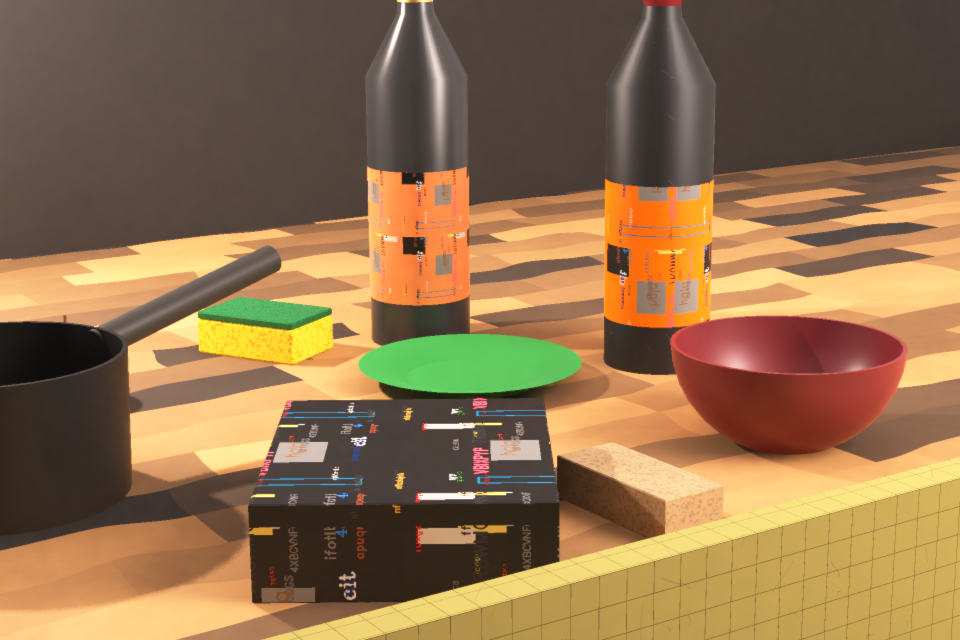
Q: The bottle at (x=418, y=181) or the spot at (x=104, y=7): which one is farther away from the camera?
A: spot at (x=104, y=7)
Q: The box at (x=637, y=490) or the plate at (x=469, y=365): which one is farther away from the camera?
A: plate
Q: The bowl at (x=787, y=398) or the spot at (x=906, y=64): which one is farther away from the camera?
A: spot at (x=906, y=64)
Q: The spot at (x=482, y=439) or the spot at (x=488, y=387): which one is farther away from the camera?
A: spot at (x=488, y=387)
